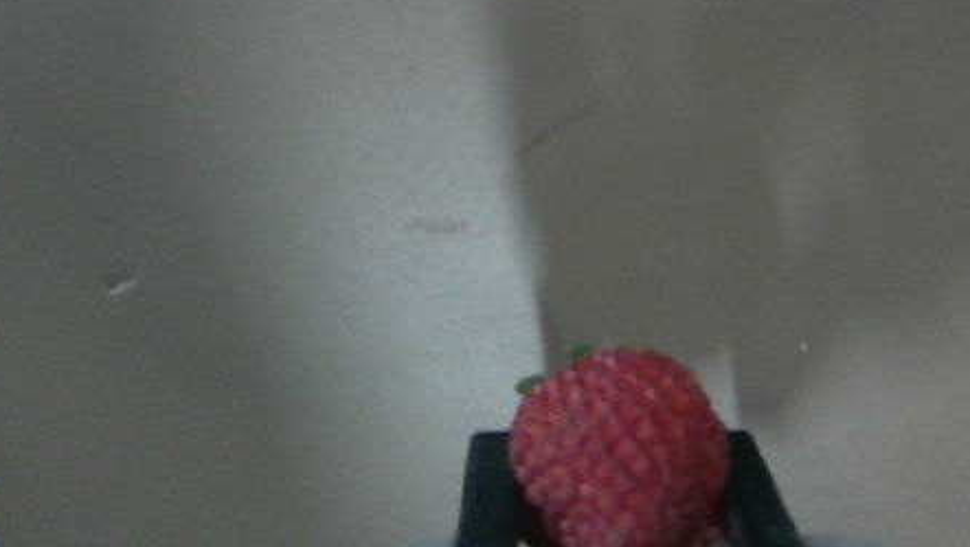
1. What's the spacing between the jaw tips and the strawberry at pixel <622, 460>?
approx. 3.0 centimeters
